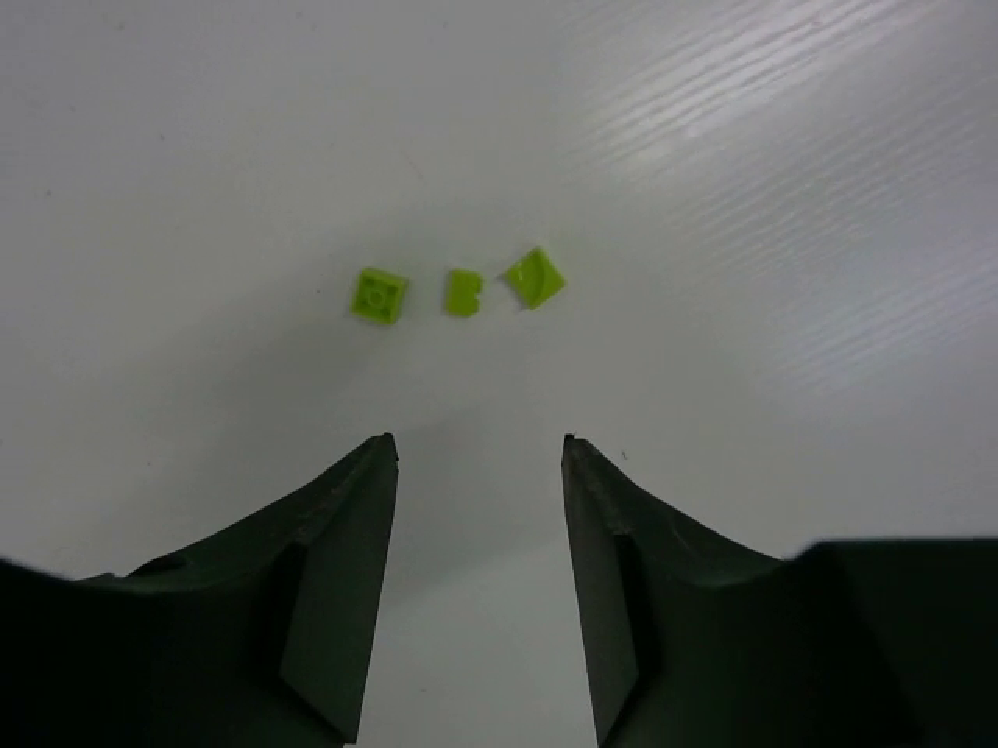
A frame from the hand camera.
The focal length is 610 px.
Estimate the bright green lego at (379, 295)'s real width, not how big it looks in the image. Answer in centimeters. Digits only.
1.7
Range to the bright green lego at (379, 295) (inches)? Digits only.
8.6
